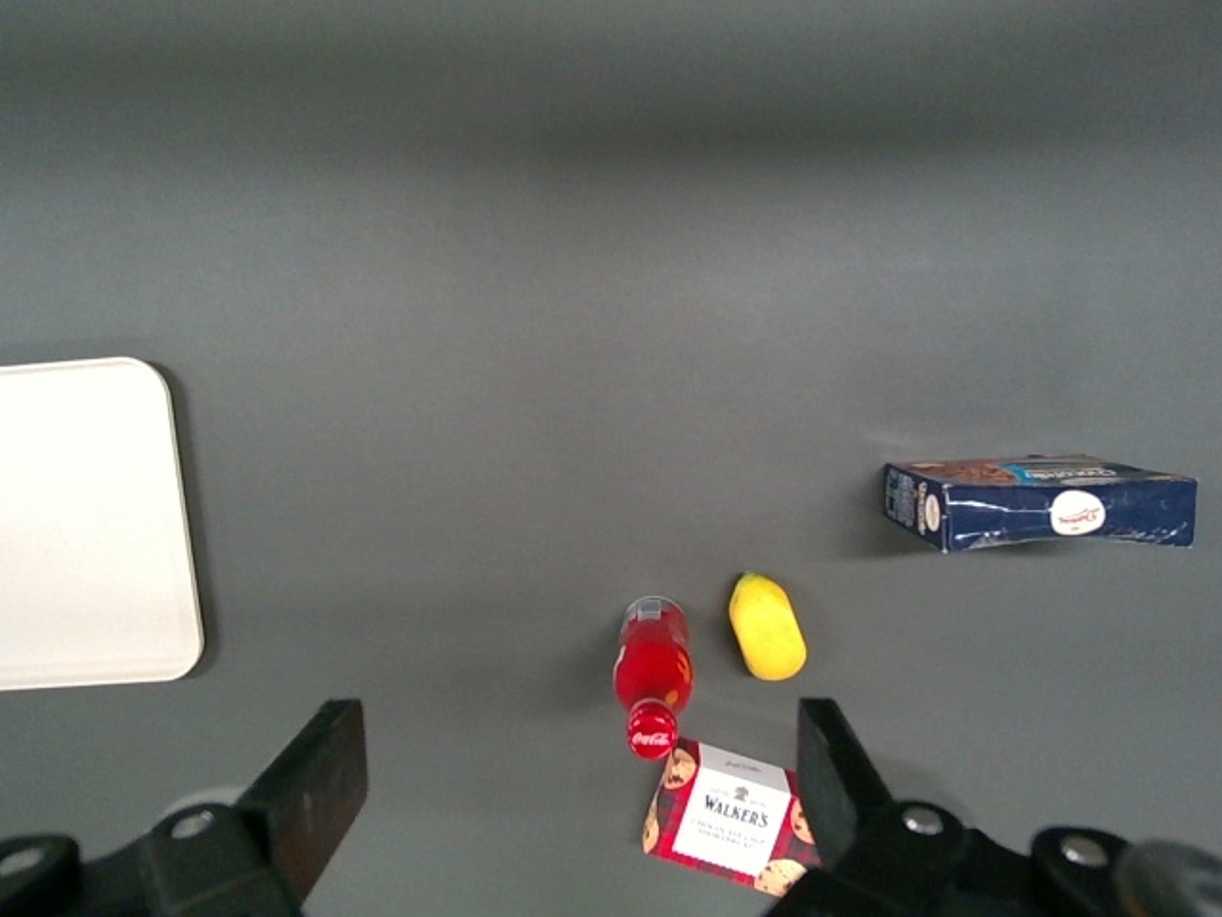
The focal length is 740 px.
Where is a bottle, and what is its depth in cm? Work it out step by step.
Pixel: (652, 677)
Edges: (613, 678), (692, 678)
Span in the image = 692 − 613 = 79 px
Physical span ≈ 5.2 cm
Depth = focal length × physical span ÷ span in the image = 740 × 5.2 ÷ 79 = 48.7 cm
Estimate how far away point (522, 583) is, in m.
0.59
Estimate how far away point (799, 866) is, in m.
0.54
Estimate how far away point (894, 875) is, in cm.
8.3
